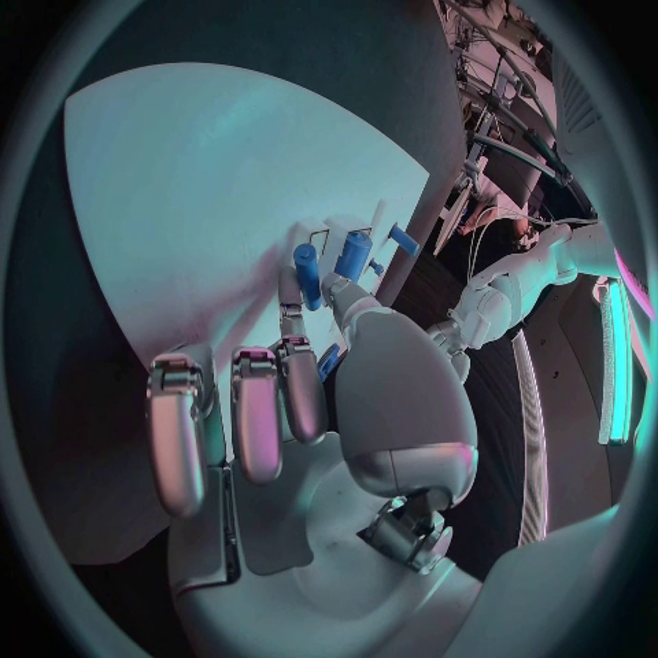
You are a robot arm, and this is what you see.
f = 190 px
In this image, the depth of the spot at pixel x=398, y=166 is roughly 16.2cm.
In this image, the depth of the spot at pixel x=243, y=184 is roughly 7.3cm.
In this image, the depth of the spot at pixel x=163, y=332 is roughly 7.7cm.
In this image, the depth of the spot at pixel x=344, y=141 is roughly 10.0cm.
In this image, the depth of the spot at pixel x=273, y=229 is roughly 10.4cm.
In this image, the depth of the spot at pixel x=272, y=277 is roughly 12.7cm.
